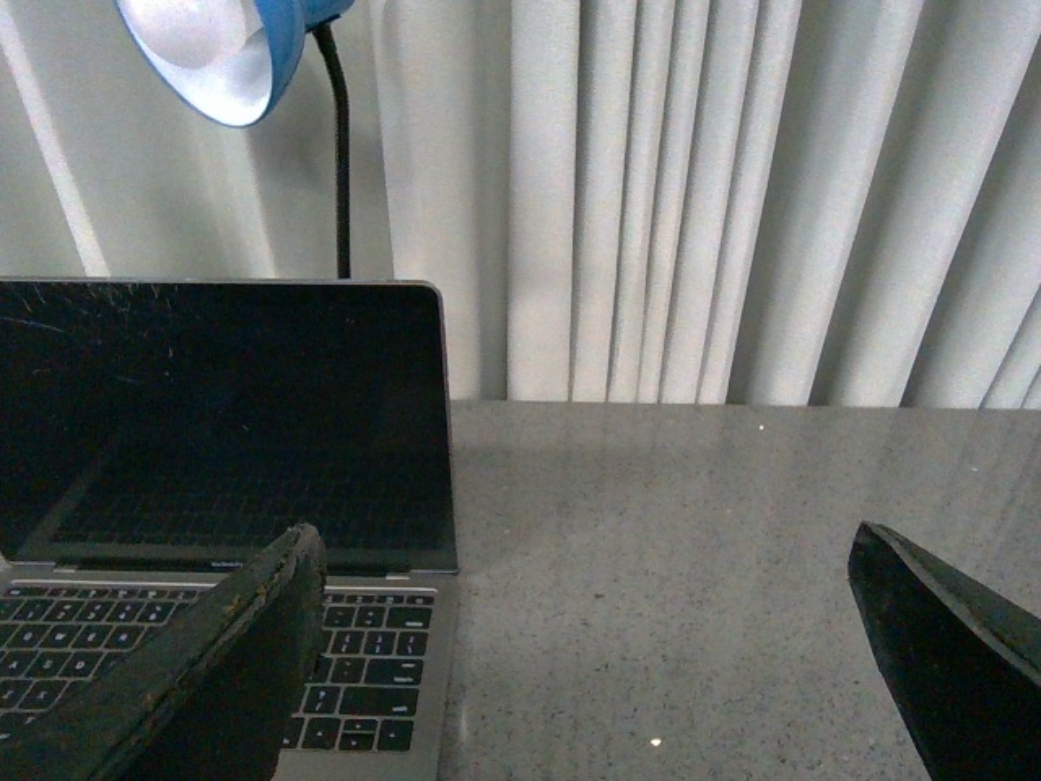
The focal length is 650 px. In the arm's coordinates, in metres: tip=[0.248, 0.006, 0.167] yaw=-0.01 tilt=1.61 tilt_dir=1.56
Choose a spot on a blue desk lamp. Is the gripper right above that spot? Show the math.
Blue desk lamp: at (220, 49)
Spot straight below the gripper: below the picture
Error right in the picture ≈ -0.168 m
Error up in the picture ≈ 0.314 m
Picture right, in the arm's axes = (cos(yaw), sin(yaw)) = (cos(-0.01), sin(-0.01)) = (1.000, -0.010)
Picture up, in the arm's axes = (-sin(yaw), cos(yaw)) = (0.010, 1.000)
Move = error right · picture right + error up · picture up = -0.168 · (1.000, -0.010) + 0.314 · (0.010, 1.000) = (-0.165, 0.316) m
New position = tip + move = (0.248, 0.006) + (-0.165, 0.316) = (0.083, 0.322) m
Distance to move = √((-0.165)² + 0.316²) = 0.356 m
Lined up (within 0.02 m)? 0.356 ≥ 0.02, so no
